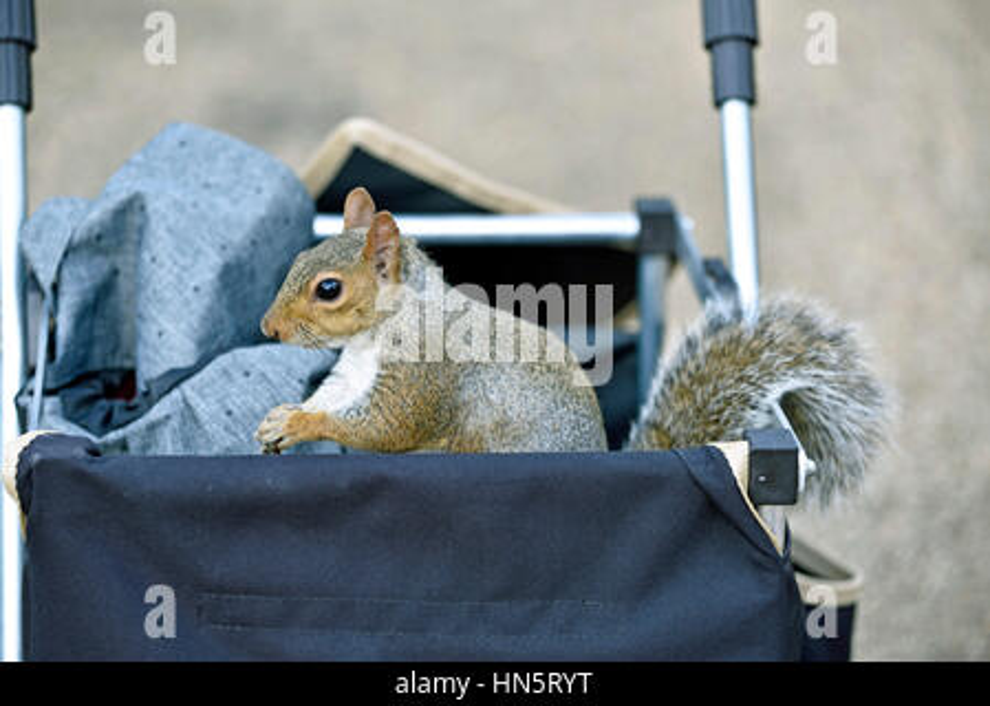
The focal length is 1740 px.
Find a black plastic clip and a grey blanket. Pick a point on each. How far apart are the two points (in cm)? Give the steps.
Black plastic clip: at (772, 466), depth ≈ 81.7 cm
Grey blanket: at (173, 296), depth ≈ 99.1 cm
Gap across the image ≈ 32.5 cm
Depth gap = 99.1 - 81.7 = 17.4 cm
Total distance = sqrt(gap across the image^2 + depth gap^2) = sqrt(32.5^2 + 17.4^2) = 36.9 cm
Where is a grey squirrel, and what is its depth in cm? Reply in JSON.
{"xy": [547, 382], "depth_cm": 94.6}
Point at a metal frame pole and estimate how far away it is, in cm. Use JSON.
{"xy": [739, 201], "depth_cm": 109.7}
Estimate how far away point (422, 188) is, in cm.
127.4
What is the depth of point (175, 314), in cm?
98.8
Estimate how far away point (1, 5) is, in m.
1.047
